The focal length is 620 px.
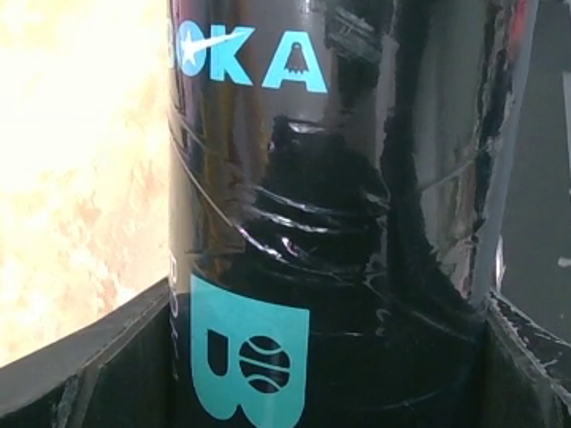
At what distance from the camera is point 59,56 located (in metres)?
0.42

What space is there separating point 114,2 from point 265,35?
394 millimetres

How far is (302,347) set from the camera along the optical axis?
9.2 centimetres

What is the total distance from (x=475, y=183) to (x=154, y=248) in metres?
0.30

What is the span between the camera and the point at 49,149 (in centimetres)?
39.3

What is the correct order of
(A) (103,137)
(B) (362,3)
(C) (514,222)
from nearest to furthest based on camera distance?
(B) (362,3)
(C) (514,222)
(A) (103,137)

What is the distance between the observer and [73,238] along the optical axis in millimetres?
370

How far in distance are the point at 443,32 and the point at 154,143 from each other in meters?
0.33

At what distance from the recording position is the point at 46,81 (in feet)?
1.35

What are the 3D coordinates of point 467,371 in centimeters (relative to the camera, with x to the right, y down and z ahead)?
(3.1, 2.7, 10.4)

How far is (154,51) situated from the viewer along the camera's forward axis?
16.66 inches

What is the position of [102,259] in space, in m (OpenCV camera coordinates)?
(-0.102, 0.025, 0.365)

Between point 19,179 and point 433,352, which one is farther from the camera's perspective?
point 19,179

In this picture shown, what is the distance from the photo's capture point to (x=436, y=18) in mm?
79

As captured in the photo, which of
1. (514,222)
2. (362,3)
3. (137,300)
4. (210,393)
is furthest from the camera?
(514,222)

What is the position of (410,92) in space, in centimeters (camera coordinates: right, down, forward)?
(1.7, -1.6, 8.2)

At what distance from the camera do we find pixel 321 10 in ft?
0.26

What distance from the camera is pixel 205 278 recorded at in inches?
3.89

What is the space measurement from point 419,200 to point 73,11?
16.06 inches

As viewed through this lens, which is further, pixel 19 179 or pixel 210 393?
pixel 19 179

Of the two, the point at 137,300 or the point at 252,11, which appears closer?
the point at 252,11
